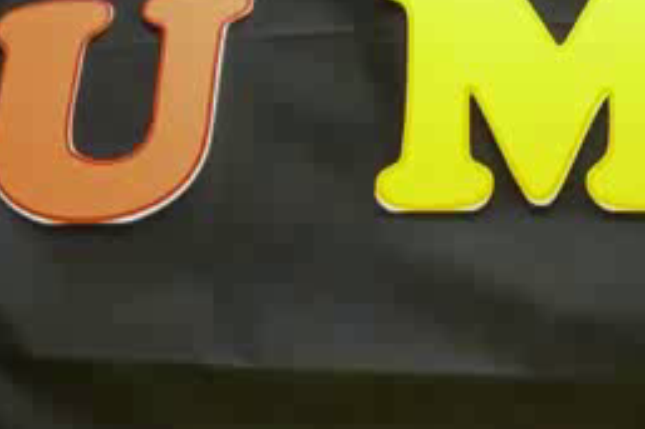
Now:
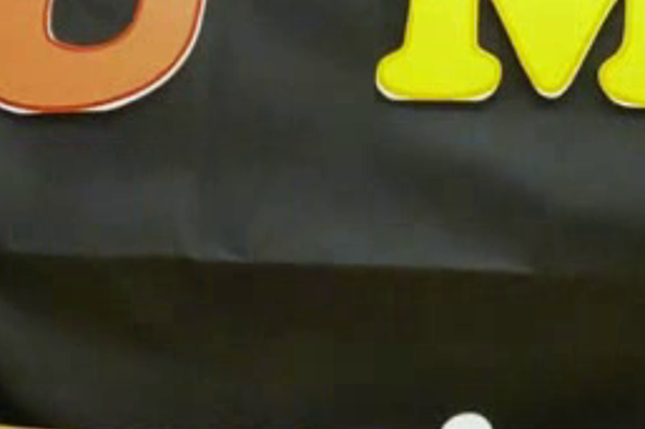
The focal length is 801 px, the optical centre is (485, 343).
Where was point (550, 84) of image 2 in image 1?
[540, 191]
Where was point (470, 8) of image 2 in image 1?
[462, 120]
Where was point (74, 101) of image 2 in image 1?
[95, 213]
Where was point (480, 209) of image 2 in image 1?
[478, 313]
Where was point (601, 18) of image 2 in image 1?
[586, 125]
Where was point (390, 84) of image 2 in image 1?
[389, 196]
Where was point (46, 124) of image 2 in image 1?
[70, 234]
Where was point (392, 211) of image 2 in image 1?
[395, 316]
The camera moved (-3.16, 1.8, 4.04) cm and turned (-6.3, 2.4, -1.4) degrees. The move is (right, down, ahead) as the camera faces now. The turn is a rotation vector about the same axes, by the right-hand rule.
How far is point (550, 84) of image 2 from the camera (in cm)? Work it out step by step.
Same point in image 1: (540, 191)
Lens distortion: too large to triangulate
Estimated depth ≈ 65.9 cm
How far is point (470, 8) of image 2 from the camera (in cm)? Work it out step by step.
Same point in image 1: (462, 120)
Lens distortion: too large to triangulate
Estimated depth ≈ 64.8 cm
